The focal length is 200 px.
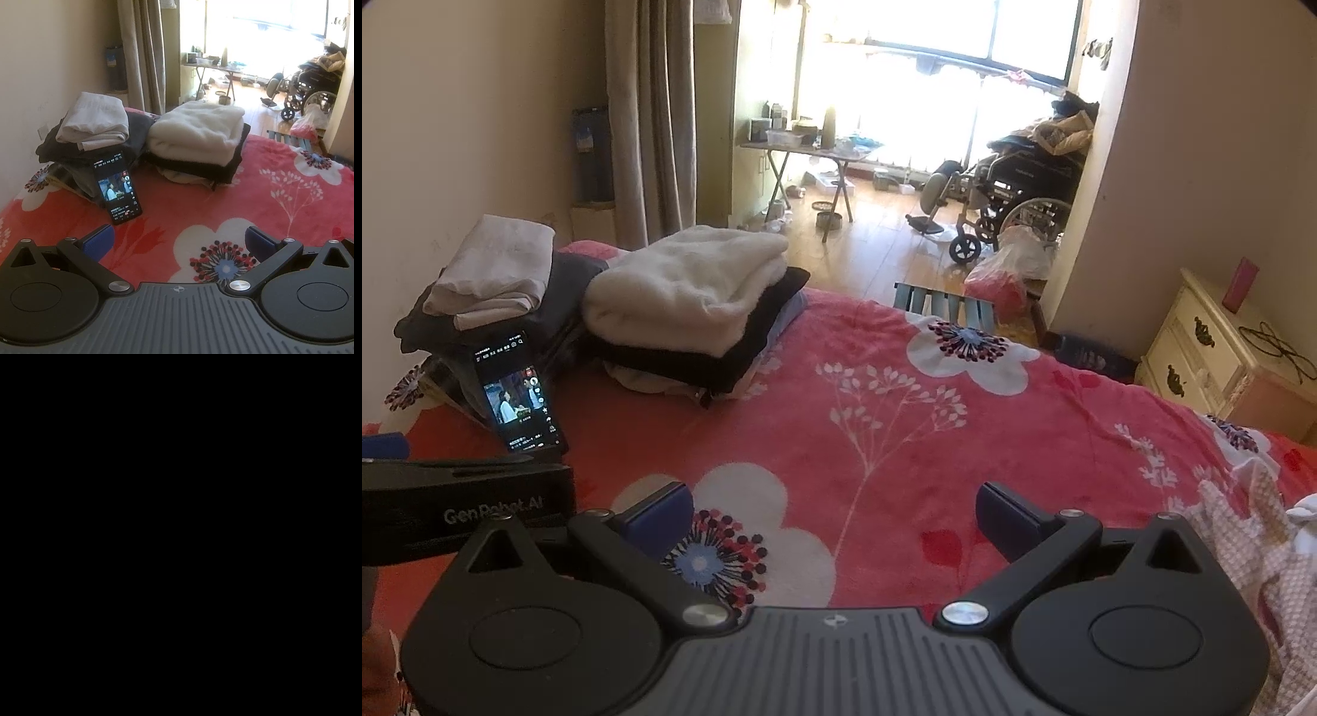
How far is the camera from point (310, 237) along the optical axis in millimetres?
397

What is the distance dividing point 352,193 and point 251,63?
2.82 meters

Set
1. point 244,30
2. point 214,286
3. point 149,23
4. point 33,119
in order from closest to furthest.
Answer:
1. point 214,286
2. point 33,119
3. point 149,23
4. point 244,30

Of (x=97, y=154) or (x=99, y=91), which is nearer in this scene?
(x=97, y=154)

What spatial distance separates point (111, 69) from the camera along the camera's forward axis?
142.8 centimetres

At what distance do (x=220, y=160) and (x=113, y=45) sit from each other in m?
1.48

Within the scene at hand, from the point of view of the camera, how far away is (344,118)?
3.661ft

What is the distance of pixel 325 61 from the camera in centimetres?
122.5

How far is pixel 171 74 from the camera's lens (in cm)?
185.2

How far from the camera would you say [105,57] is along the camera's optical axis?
54.70 inches

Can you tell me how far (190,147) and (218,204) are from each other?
151 mm

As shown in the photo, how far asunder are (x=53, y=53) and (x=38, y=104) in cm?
36.2

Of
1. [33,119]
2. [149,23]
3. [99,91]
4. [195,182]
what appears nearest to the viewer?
[195,182]

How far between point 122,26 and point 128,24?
52 millimetres

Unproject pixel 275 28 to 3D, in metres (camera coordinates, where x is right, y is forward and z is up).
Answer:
(1.409, 2.098, 2.143)

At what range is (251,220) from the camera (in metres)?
0.44

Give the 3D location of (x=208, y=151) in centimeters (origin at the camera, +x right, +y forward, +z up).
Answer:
(7.2, 45.8, 5.9)

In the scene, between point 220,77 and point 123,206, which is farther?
point 220,77

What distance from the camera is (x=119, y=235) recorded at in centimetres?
42.4

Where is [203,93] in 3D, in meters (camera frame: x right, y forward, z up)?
(0.315, 2.298, 1.006)

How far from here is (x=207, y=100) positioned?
222.6 cm

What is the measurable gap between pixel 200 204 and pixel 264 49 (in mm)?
2981

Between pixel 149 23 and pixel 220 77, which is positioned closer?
pixel 149 23
